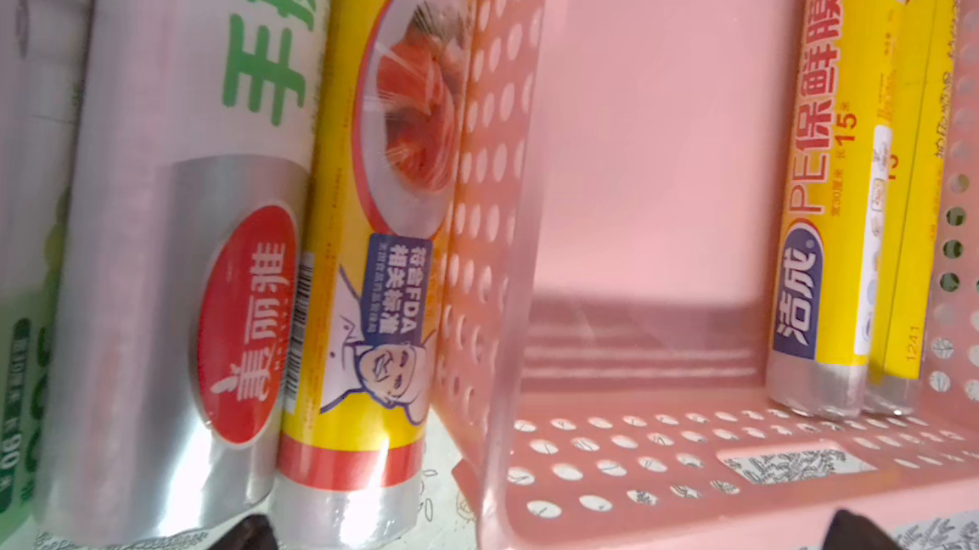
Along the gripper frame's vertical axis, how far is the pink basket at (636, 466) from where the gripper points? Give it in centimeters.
down 4.8 cm
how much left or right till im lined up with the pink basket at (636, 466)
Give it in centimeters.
right 2.0 cm
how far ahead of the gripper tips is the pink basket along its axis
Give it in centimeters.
5.2 cm
